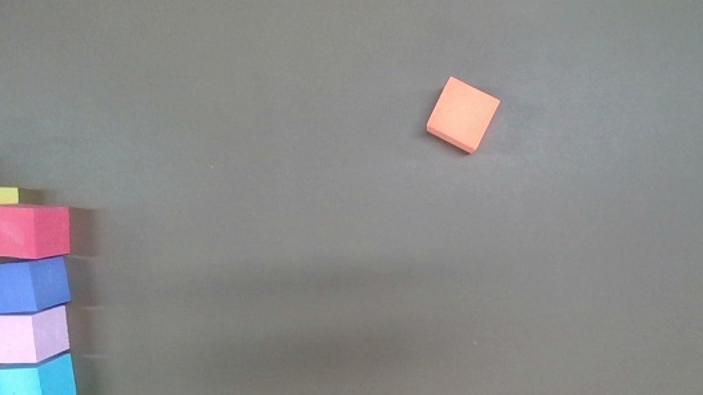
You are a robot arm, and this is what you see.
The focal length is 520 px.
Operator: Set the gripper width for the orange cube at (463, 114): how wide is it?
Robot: Around 0.060m, I'd say.
